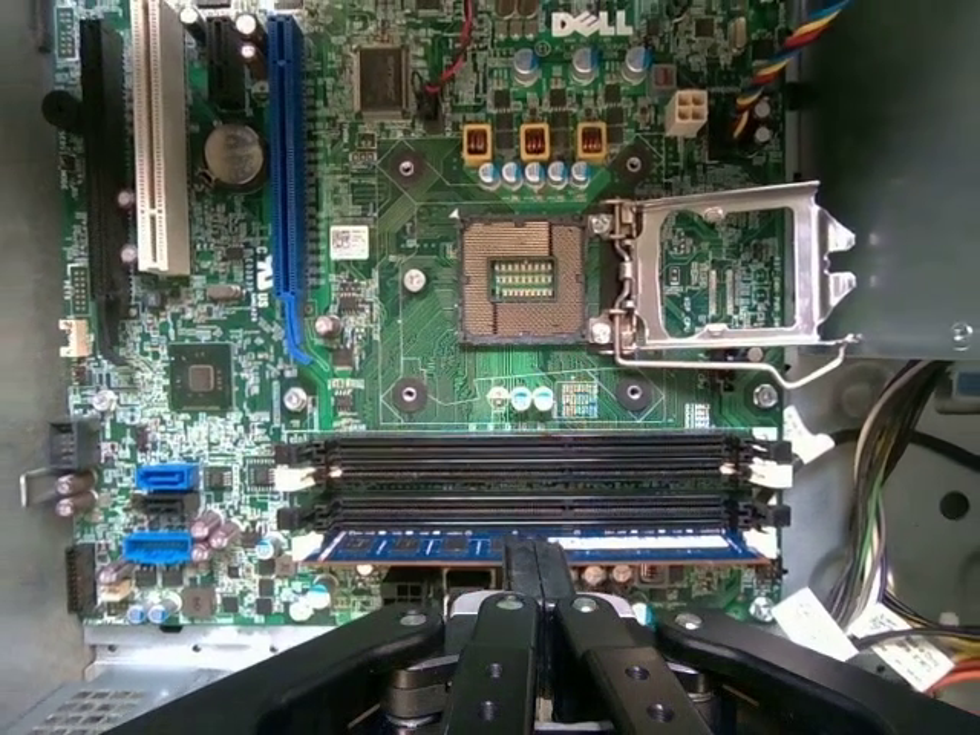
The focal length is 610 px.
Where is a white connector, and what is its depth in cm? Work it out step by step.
Pixel: (158, 31)
Opposite edges: (136, 138), (186, 136)
Span in pixels = √((186 − 136)² + (138 − 136)²) = 50 px
Real span ≈ 1.5 cm
Distance = focal length × real span / span in pixels = 610 × 1.5 / 50 = 18.3 cm
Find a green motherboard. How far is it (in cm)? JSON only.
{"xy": [470, 130], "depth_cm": 19.6}
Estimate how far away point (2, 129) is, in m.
0.188
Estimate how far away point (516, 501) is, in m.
0.201
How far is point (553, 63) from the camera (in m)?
0.199
